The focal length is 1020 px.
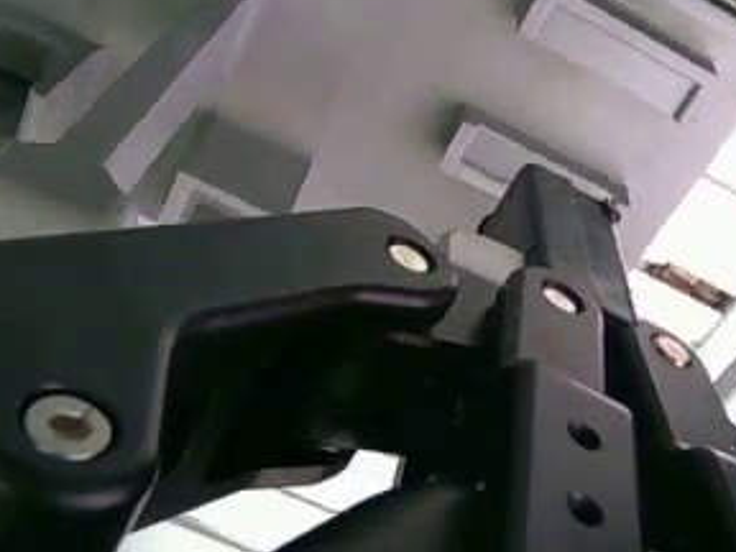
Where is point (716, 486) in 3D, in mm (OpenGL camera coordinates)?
(34, -21, -96)

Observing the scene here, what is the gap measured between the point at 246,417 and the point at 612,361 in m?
0.047

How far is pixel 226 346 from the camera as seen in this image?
0.098 meters

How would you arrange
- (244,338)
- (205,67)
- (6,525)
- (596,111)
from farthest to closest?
(596,111), (205,67), (244,338), (6,525)

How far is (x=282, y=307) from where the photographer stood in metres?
0.101

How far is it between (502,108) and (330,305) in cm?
20.9

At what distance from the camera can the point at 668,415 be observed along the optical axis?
0.363ft

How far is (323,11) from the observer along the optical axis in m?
0.296

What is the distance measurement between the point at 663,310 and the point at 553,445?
26.6 cm

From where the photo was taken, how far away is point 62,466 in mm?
73

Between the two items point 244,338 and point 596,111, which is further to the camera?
point 596,111

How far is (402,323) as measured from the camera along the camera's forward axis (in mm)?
113

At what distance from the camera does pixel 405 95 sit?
0.305m

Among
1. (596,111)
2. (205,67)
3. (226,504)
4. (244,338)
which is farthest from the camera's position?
(226,504)

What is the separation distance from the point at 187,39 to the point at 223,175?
5.4cm

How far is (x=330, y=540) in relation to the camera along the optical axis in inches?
3.23

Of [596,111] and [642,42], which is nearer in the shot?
[642,42]

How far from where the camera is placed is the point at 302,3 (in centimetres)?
29.6

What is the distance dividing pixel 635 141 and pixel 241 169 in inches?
4.65

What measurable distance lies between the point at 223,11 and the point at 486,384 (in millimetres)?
190

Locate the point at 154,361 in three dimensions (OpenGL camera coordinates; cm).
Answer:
(-1.7, -0.7, -8.6)

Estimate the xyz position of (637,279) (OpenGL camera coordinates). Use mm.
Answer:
(92, -1, -338)

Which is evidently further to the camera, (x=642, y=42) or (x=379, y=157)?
(x=379, y=157)
